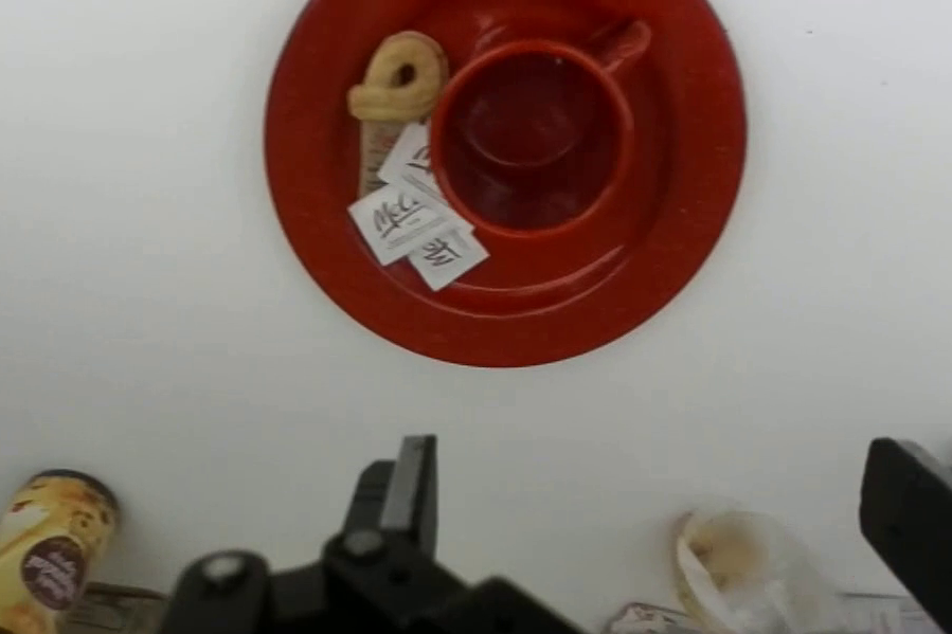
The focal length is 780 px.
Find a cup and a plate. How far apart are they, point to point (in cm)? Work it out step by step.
Cup: pixel (530, 143), depth: about 42.7 cm
Plate: pixel (499, 344), depth: about 50.3 cm
Gap across the image: about 10.8 cm
Depth gap = 50.3 - 42.7 = 7.6 cm
Total distance = sqrt(gap across the image^2 + depth gap^2) = sqrt(10.8^2 + 7.6^2) = 13.2 cm
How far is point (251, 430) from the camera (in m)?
0.570
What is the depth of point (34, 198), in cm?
46.4
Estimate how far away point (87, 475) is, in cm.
60.6
